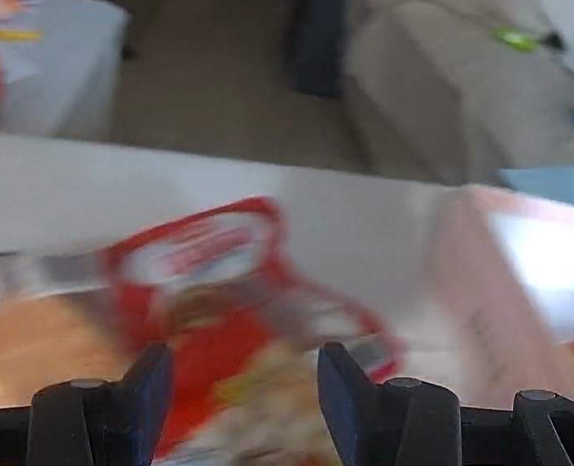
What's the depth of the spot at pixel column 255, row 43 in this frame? 2.299 metres
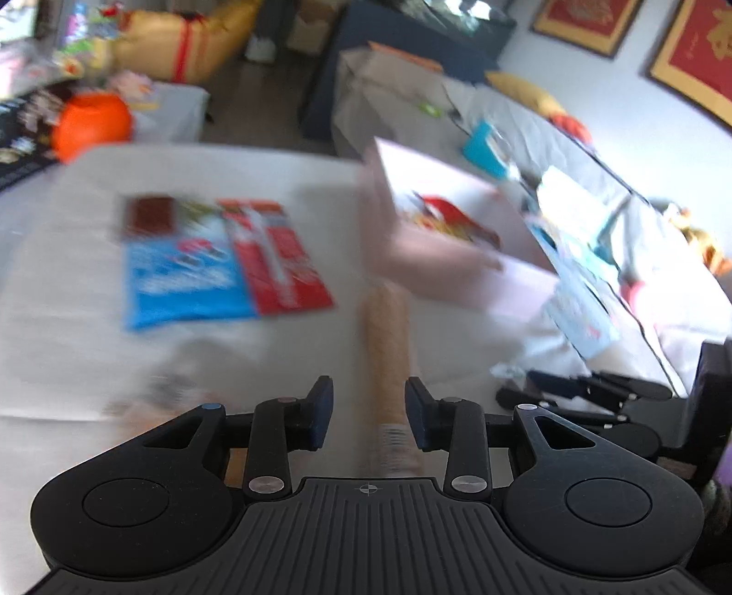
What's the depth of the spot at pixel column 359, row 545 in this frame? 0.044 metres
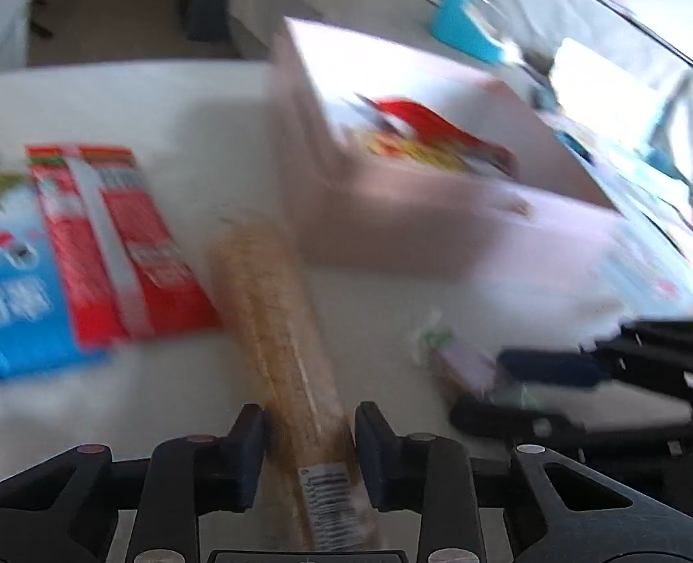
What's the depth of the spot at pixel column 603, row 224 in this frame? 0.275 metres
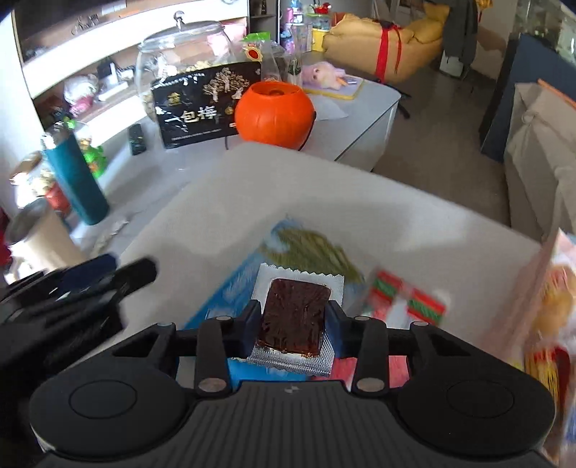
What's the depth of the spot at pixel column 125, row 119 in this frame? 1.111 metres
